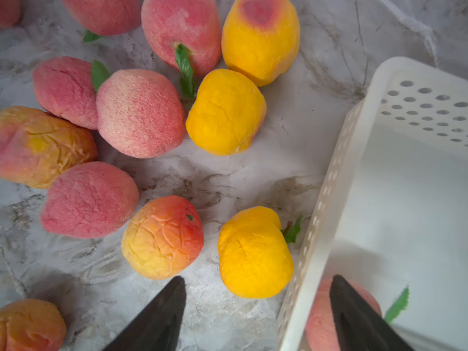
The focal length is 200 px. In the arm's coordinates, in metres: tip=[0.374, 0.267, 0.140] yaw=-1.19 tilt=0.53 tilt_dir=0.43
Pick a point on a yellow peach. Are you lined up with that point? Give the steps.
Yellow peach: at (254, 252)
Going straight down, the gripper lands at: (261, 251)
Error right in the image: about -0.005 m
Error up in the image: about -0.001 m
Image right, in the arm's axes = (cos(yaw), sin(yaw)) = (cos(-1.19), sin(-1.19)) = (0.372, -0.928)
Image up, in the arm's axes = (-sin(yaw), cos(yaw)) = (0.928, 0.372)
Move = error right * image right + error up * image up = -0.005 * (0.372, -0.928) + (-0.001) * (0.928, 0.372) = (-0.003, 0.004) m
Goal = tip + move = (0.374, 0.267) + (-0.003, 0.004) = (0.371, 0.271) m
Distance to move = sqrt((-0.003)^2 + 0.004^2) = 0.005 m
Lined up (within 0.02 m)? 0.005 < 0.02, so yes
